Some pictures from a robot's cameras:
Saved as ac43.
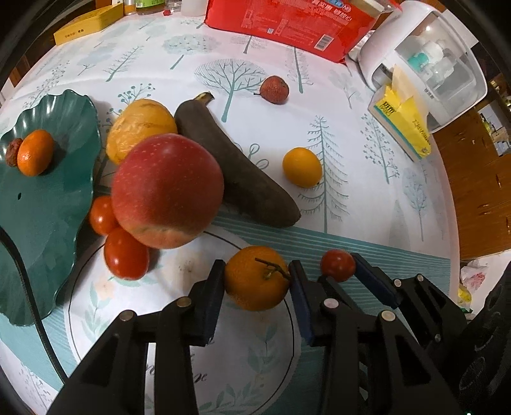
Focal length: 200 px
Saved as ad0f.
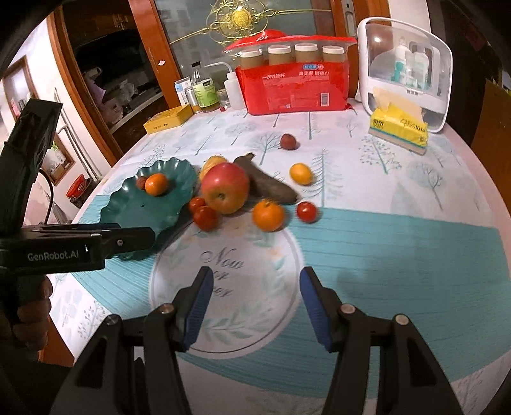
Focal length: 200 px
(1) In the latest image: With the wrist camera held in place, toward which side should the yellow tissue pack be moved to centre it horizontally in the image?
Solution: Left.
